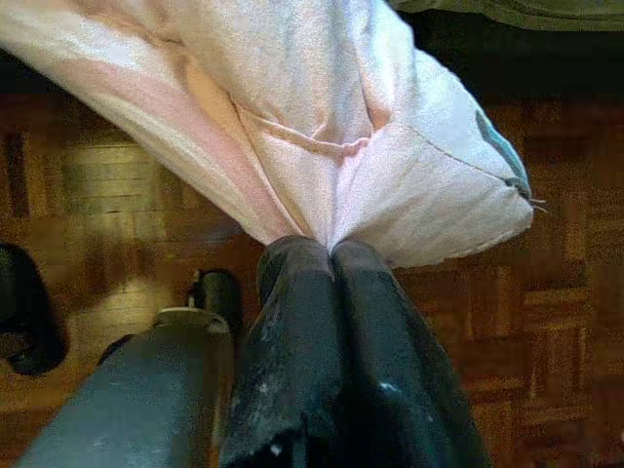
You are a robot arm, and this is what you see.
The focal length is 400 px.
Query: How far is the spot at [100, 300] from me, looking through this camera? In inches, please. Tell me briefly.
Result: Close to 24.5 inches.
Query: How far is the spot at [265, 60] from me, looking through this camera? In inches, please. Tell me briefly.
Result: Close to 3.9 inches.
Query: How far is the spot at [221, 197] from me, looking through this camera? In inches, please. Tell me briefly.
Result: Close to 4.8 inches.
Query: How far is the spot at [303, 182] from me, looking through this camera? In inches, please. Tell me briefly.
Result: Close to 4.1 inches.
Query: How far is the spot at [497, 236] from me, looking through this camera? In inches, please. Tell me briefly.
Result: Close to 4.9 inches.
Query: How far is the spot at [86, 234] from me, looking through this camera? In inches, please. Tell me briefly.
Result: Close to 24.2 inches.
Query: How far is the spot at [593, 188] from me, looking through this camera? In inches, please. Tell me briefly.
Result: About 30.3 inches.
